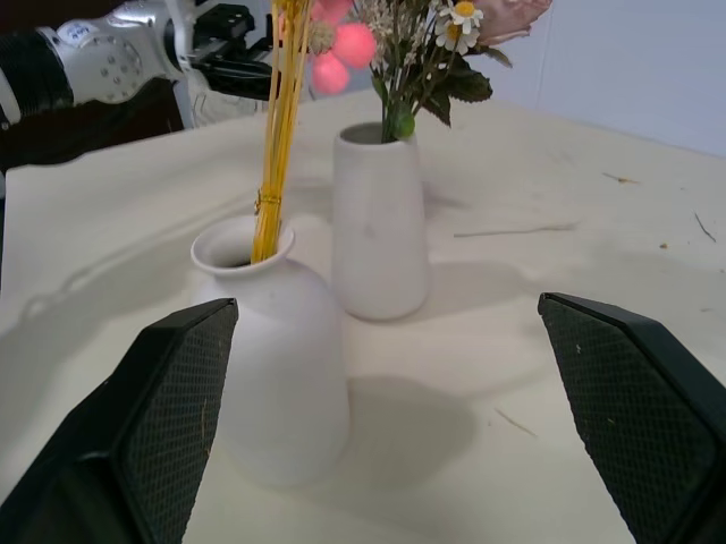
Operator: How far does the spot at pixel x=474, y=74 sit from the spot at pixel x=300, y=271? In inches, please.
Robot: roughly 6.4 in
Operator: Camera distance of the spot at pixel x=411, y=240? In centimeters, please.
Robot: roughly 31.0 cm
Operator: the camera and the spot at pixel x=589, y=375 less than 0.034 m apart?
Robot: no
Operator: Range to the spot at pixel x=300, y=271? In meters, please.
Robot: roughly 0.198 m
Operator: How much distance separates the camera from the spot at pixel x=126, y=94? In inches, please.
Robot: roughly 13.8 in
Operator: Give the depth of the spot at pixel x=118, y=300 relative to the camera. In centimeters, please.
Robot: roughly 38.7 cm
